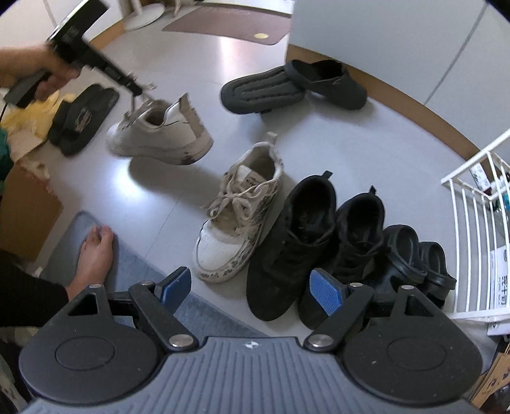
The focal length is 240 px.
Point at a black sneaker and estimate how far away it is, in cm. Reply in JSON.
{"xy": [282, 263], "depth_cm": 39.8}
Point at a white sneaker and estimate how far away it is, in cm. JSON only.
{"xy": [227, 242], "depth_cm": 42.2}
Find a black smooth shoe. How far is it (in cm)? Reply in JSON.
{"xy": [438, 283], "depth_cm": 35.9}
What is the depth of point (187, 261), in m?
0.461
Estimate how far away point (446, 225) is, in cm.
51.6
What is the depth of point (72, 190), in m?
0.512
